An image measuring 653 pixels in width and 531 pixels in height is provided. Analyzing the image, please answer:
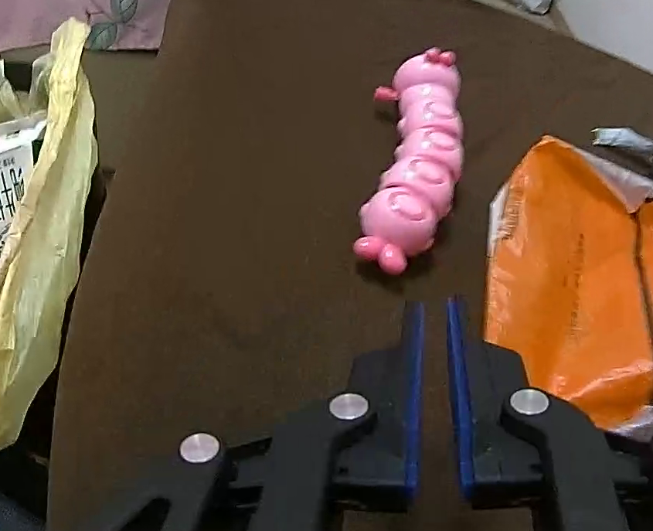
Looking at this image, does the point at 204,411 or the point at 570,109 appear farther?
the point at 570,109

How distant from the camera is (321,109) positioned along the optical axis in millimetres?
248

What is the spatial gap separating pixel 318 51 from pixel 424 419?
225 millimetres

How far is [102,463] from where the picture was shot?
13.4 cm

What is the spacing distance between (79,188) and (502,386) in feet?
0.60

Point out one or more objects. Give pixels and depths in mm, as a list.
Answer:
- brown table (250, 186): 208 mm

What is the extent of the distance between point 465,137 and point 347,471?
237mm

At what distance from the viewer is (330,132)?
0.24 meters

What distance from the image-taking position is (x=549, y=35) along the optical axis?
408mm

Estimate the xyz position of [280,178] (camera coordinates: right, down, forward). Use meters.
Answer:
(-0.022, -0.039, 0.215)

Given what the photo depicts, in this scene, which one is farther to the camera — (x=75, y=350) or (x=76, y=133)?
(x=76, y=133)

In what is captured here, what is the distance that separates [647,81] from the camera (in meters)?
0.43

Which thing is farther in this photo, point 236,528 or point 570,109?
point 570,109

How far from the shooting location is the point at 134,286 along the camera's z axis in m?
0.17

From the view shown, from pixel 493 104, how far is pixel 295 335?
219 mm

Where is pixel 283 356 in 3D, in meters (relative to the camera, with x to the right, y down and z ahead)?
(-0.016, 0.033, 0.170)

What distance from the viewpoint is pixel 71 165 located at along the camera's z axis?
19.0 centimetres

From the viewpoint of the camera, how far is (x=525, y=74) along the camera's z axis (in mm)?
335
